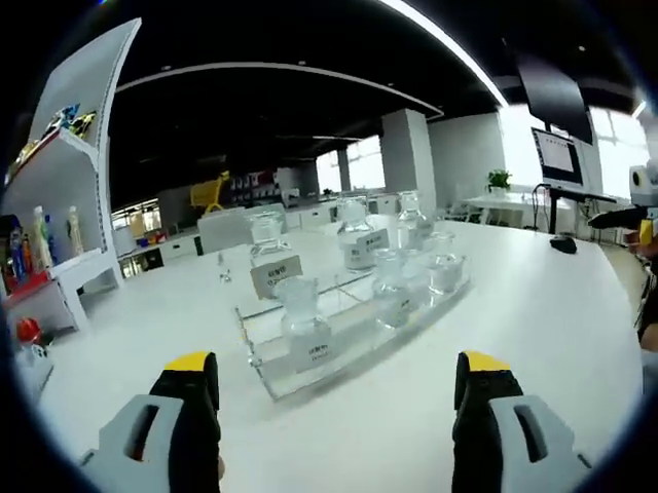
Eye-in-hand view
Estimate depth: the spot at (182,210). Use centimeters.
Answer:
384.9
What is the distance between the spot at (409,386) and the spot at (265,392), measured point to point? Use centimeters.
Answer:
13.5
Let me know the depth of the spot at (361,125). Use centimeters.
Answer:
468.9
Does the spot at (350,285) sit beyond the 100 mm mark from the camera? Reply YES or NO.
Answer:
YES.
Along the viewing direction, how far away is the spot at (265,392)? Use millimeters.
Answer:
169
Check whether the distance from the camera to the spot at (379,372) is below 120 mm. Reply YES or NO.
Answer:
NO.
